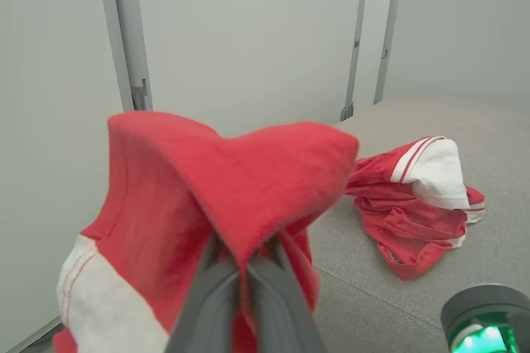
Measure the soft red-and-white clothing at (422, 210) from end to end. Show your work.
True size ≈ 14.0 cm
Endpoints: (391, 151), (444, 251)
Apparent size = √((444 - 391)² + (251 - 151)²) = 113 px
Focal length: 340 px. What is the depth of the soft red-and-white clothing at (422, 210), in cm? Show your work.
Distance from the camera = focal length × true size / apparent size = 340 × 14.0 / 113 = 42.1 cm
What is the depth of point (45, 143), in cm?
59.5
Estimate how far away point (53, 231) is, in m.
0.650
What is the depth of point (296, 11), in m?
1.064
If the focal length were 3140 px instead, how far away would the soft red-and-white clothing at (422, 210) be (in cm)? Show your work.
Distance from the camera = focal length × true size / apparent size = 3140 × 14.0 / 113 = 389.0 cm
